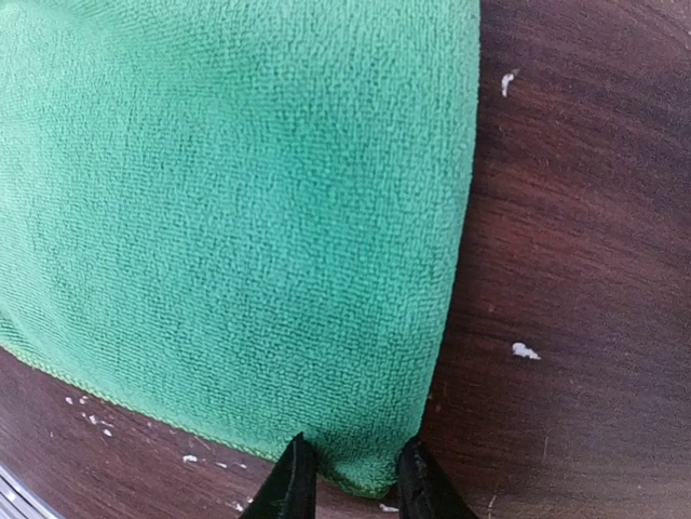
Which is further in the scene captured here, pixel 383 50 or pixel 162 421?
pixel 162 421

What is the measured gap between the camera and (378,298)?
3.04 inches

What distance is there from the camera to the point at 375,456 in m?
0.086

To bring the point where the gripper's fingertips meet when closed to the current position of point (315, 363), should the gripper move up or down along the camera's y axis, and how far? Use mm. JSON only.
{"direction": "up", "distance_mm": 30}

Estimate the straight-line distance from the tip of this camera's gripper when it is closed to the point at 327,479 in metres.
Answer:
0.013

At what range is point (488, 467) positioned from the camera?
0.090 meters

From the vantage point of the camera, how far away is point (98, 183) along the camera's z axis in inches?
3.27

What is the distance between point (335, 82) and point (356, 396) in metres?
0.070

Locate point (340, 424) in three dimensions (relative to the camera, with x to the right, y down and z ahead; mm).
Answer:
(-3, 42, 85)

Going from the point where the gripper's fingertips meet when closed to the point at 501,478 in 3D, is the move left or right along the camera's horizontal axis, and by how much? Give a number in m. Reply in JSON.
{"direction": "right", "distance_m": 0.044}

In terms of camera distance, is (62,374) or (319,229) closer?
(319,229)

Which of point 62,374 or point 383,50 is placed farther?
point 62,374

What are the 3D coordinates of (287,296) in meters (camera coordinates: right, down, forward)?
(-0.014, 0.009, 0.081)

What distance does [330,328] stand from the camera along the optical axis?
0.263 feet

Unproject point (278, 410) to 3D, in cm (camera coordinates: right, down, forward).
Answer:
(-1.9, 3.9, 8.7)

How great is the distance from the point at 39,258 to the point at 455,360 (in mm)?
129

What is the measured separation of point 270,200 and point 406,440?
67mm

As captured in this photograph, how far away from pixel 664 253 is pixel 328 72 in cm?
10.0

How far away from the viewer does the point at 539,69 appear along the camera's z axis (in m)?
0.077

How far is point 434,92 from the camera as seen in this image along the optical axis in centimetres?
6.7

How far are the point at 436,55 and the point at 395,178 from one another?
0.089ft

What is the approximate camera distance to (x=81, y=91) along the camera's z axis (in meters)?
0.080

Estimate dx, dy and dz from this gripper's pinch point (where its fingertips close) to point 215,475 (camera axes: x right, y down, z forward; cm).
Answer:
(-4.8, 2.0, 1.2)

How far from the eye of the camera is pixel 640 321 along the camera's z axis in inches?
3.13

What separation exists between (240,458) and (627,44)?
0.567 ft
